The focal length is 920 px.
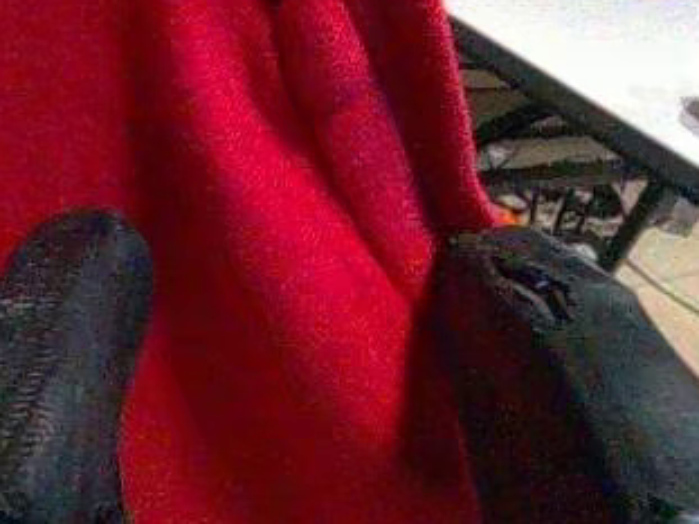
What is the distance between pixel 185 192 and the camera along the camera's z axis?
3.95 inches

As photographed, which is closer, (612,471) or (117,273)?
(612,471)

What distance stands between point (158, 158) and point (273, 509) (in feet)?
0.142

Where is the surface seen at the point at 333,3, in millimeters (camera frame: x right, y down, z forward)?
(-2, -26, 92)

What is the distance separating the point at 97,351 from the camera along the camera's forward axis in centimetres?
7.6

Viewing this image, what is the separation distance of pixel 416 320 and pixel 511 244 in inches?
0.50

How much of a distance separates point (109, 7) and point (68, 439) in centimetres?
5.2

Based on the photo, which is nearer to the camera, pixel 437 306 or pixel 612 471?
pixel 612 471

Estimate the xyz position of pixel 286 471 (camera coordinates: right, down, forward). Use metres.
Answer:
(-0.007, 0.024, 0.106)

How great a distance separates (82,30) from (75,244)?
0.024 m

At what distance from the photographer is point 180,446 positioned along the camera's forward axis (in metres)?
0.113

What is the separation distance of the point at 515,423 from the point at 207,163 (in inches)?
1.62

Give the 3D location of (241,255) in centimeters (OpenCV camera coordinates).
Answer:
(-1.2, -0.1, 9.9)

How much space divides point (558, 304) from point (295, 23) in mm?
37

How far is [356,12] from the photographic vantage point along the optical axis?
9.2 cm

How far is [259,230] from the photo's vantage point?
9.8cm

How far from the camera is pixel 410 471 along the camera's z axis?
10.0cm

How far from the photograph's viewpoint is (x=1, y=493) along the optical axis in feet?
0.191

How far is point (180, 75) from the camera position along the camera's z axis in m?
0.096

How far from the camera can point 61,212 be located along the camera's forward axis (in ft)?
0.352

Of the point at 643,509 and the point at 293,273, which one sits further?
the point at 293,273
